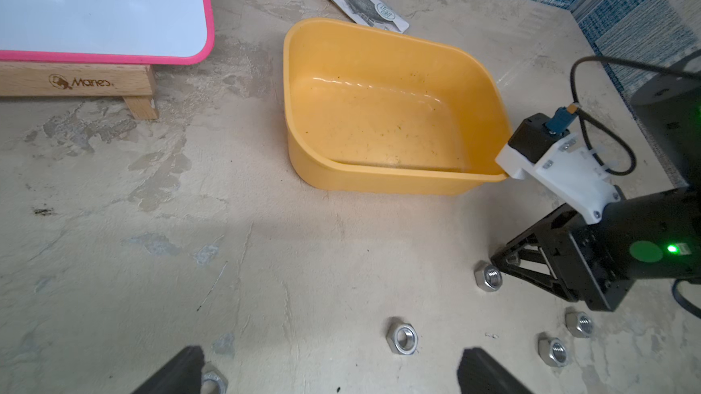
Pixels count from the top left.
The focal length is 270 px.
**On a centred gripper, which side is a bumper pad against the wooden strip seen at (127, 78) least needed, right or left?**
right

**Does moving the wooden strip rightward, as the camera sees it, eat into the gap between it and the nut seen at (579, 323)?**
yes

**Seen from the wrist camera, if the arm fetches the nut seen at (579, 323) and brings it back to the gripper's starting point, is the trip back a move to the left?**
yes

